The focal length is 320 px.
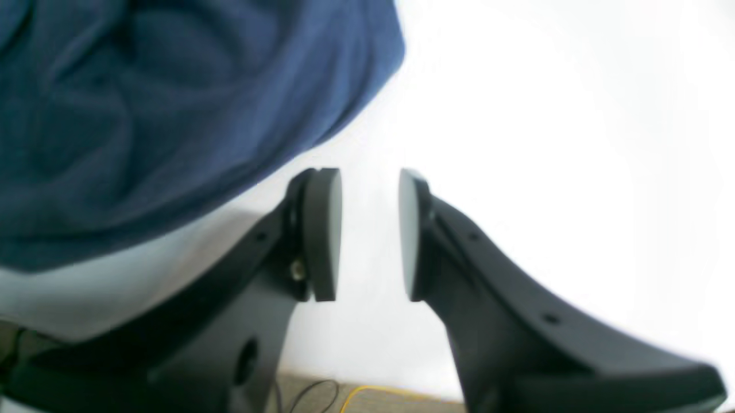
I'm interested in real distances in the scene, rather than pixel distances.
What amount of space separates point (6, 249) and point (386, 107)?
19.7cm

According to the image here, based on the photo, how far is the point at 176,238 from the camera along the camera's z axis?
0.531 feet

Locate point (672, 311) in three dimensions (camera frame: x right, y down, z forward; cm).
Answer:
(18.8, 6.5, 19.1)

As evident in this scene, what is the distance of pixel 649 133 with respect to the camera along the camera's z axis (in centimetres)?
22.9

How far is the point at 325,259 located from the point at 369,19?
17.8 cm

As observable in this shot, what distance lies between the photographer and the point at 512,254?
0.187 m

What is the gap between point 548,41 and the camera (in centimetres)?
24.0

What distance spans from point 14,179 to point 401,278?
7.08 inches

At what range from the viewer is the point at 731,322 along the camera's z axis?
0.639 ft

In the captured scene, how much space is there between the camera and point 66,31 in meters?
0.149

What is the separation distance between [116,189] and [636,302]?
286mm

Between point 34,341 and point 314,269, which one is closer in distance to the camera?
point 314,269

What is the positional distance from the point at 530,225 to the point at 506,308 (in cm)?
15.7

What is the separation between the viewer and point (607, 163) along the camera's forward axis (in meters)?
0.216

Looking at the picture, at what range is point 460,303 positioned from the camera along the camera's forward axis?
7.4cm

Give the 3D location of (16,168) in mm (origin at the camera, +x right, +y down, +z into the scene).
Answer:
(-150, -17, 132)

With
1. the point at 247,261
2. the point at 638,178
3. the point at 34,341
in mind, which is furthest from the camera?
the point at 638,178

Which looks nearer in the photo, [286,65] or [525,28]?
[286,65]

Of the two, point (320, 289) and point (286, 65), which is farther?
point (286, 65)

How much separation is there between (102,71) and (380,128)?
0.149 meters

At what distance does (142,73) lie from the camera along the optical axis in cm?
16.3

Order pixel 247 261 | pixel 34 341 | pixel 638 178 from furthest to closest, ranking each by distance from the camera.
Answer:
1. pixel 638 178
2. pixel 34 341
3. pixel 247 261

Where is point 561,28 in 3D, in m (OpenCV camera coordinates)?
(0.152, -0.140, 0.245)
